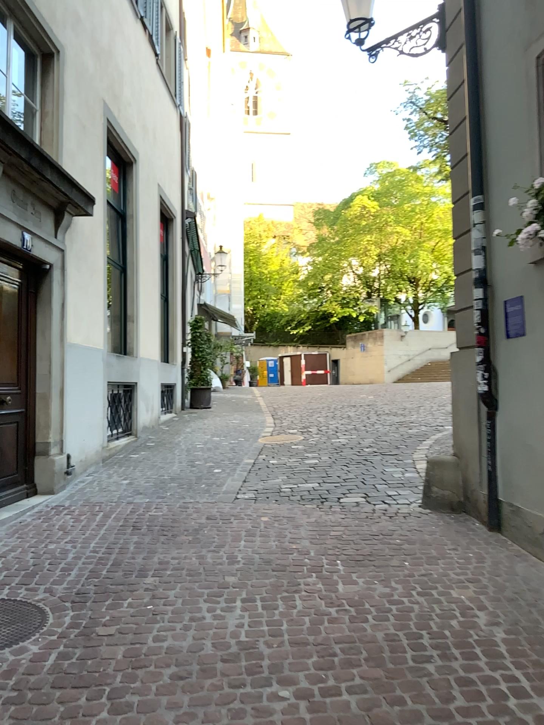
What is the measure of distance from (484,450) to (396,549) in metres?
1.14

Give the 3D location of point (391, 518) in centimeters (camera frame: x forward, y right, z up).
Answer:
(499, 100, -136)

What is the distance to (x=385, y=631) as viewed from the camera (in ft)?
9.88

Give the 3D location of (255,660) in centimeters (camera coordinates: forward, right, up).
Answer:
(278, -7, -141)

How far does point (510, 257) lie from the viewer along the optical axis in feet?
14.3

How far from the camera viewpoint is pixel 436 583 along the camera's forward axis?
3596mm

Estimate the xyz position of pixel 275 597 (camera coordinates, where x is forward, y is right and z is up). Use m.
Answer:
(3.45, 0.02, -1.39)

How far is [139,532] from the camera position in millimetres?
4684

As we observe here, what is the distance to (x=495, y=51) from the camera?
429cm

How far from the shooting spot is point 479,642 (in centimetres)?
287

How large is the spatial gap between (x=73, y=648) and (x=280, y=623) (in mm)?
1031

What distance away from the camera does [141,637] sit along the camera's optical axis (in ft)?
9.94

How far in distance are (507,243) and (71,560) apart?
3.82 m

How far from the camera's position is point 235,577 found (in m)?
3.76

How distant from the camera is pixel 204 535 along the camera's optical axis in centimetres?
461

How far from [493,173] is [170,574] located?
3644mm
